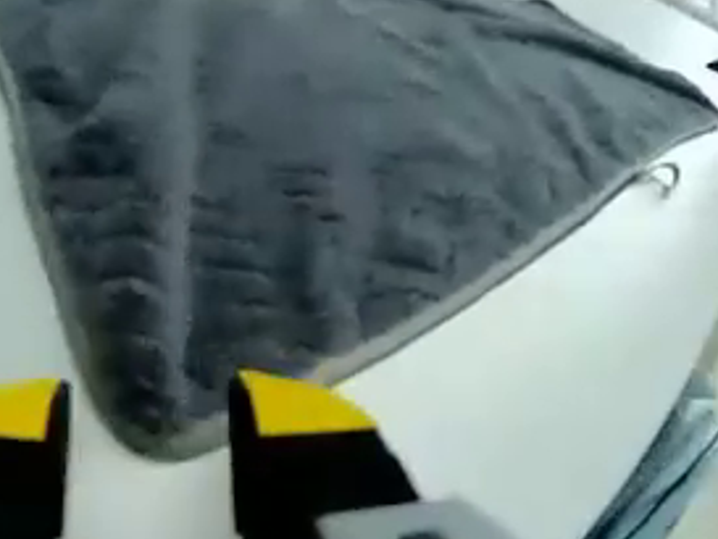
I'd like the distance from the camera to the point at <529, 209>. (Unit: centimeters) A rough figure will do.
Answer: 27 cm.
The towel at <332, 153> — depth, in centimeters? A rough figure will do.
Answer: 25 cm.
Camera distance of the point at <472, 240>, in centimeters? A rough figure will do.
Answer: 23 cm.
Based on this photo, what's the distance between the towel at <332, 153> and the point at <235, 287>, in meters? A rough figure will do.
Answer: 0.10 m.
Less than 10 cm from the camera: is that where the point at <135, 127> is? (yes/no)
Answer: No.
